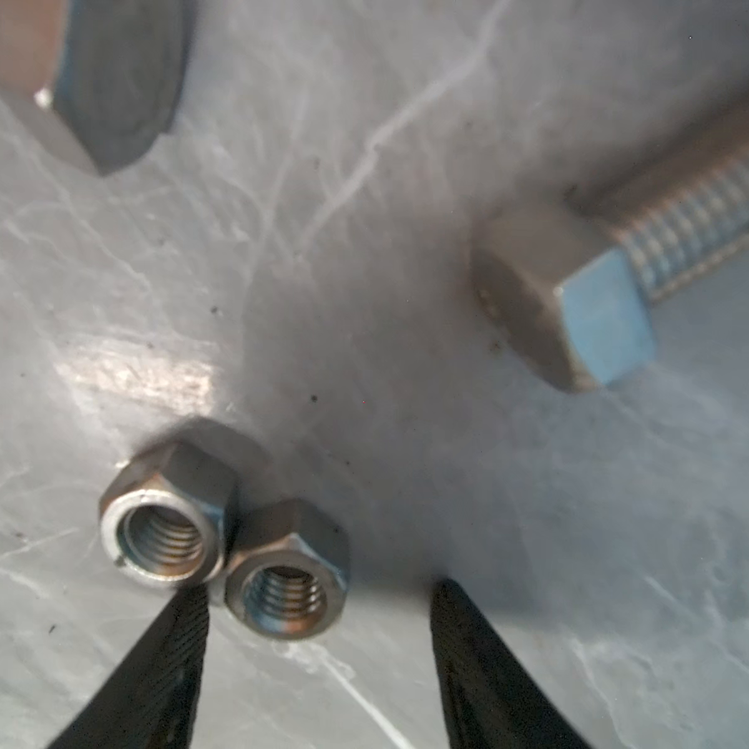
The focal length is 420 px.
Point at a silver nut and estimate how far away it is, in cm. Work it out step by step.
Position in the image: (289, 560)
Edges: (229, 561), (348, 577)
Size in pixels = √((348 - 229)² + (577 - 561)²) = 120 px
Actual size ≈ 2.3 cm
Depth = focal length × actual size / size in pixels = 420 × 2.3 / 120 = 8.0 cm
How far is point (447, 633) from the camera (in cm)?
8.4
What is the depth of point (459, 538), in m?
0.091
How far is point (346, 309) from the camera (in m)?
0.074
